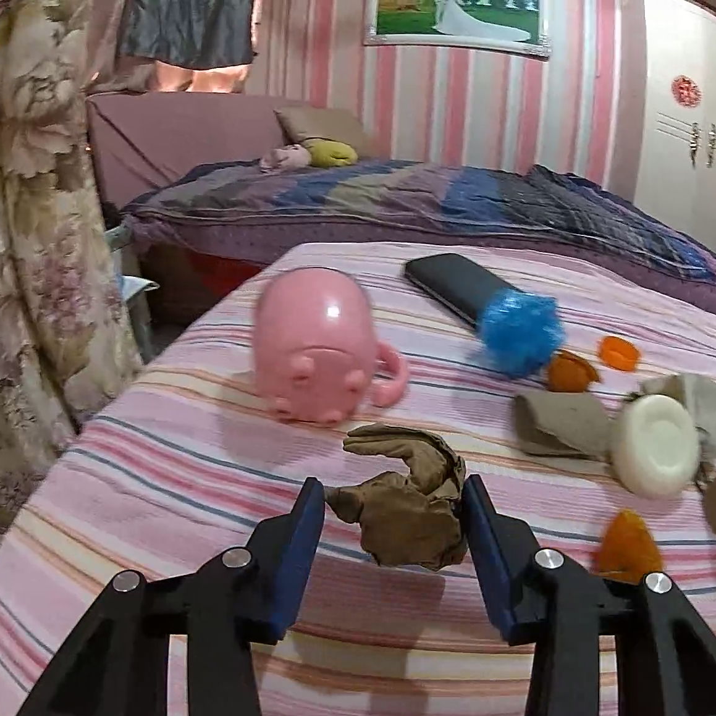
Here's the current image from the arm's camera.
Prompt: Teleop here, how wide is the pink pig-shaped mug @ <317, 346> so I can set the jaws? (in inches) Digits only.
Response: 2.7

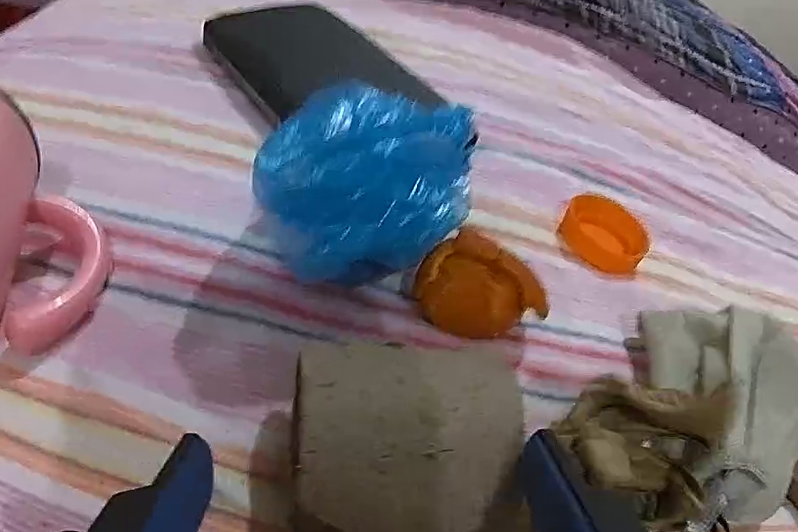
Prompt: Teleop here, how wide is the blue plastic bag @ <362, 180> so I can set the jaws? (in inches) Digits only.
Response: 2.4

